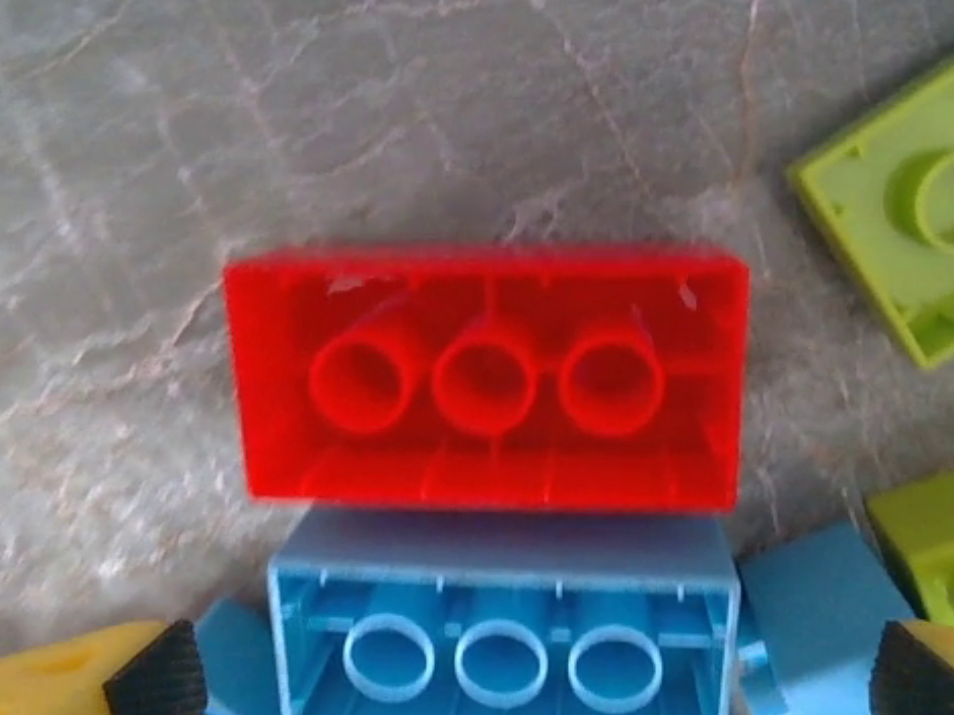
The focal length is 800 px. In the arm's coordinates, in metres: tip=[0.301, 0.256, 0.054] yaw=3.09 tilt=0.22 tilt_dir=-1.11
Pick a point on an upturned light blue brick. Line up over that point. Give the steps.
Upturned light blue brick: pixel (504, 667)
Going straight down, the gripper lands at: (546, 595)
Gap right in the image ≈ -0.006 m
Gap up in the image ≈ -0.013 m
Image right, in the arm's axes = (cos(yaw), sin(yaw)) = (cos(3.09), sin(3.09)) = (-0.999, 0.052)
Image up, in the arm's axes = (-sin(yaw), cos(yaw)) = (-0.052, -0.999)
Move = gap right * image right + gap up * image up = -0.006 * (-0.999, 0.052) + (-0.013) * (-0.052, -0.999) = (0.007, 0.013) m
New position = tip + move = (0.301, 0.256) + (0.007, 0.013) = (0.308, 0.269) m
Distance to move = sqrt(0.007^2 + 0.013^2) = 0.015 m
Lined up to begin with (within 0.02 m)? 0.015 < 0.02, so yes
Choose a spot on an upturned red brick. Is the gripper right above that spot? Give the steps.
Upturned red brick: pixel (488, 378)
Going straight down, the gripper lands at: (546, 595)
Gap right in the image ≈ -0.008 m
Gap up in the image ≈ 0.029 m
Image right, in the arm's axes = (cos(yaw), sin(yaw)) = (cos(3.09), sin(3.09)) = (-0.999, 0.052)
Image up, in the arm's axes = (-sin(yaw), cos(yaw)) = (-0.052, -0.999)
Move = gap right * image right + gap up * image up = -0.008 * (-0.999, 0.052) + 0.029 * (-0.052, -0.999) = (0.006, -0.029) m
New position = tip + move = (0.301, 0.256) + (0.006, -0.029) = (0.307, 0.227) m
Distance to move = sqrt(0.006^2 + (-0.029)^2) = 0.030 m
Lined up (within 0.02 m)? 0.030 >= 0.02, so no
